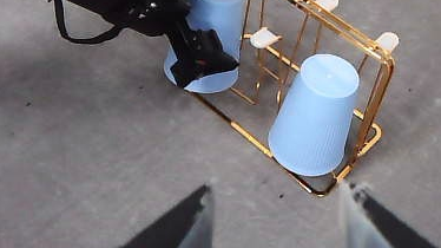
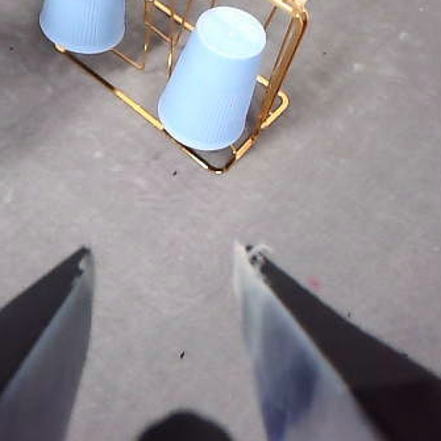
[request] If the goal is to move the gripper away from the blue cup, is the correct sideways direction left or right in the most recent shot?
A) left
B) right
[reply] B)
